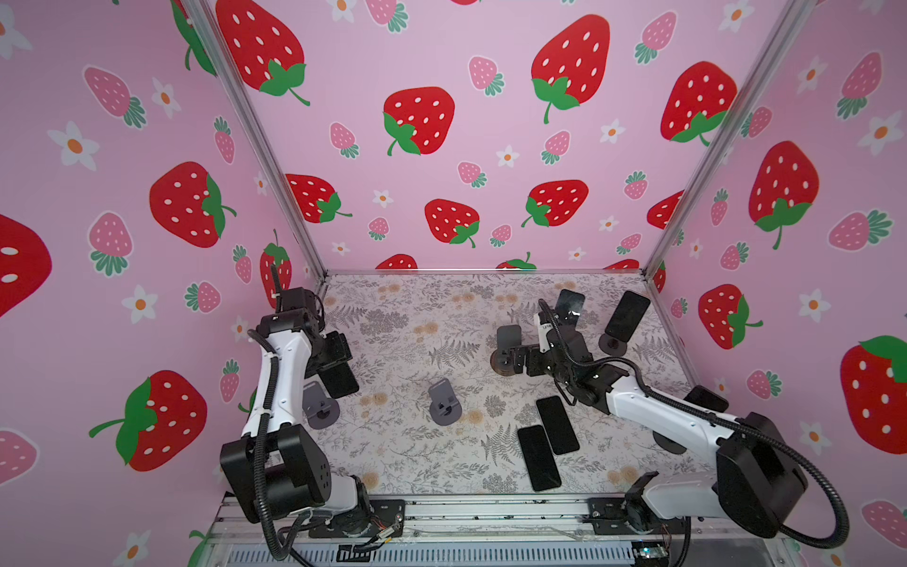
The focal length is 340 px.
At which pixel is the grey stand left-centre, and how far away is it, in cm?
(445, 409), 85.9 cm
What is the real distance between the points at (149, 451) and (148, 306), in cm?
25.3
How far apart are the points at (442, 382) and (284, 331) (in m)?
0.40
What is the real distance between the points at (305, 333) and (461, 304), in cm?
63.4
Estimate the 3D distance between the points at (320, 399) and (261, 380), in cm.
40.6
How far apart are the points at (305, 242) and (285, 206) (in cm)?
14.3
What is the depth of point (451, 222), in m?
1.12
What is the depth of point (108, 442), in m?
0.54
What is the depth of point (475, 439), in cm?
86.5
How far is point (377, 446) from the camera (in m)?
0.85
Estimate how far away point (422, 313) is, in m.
1.12
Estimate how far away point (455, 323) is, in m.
1.10
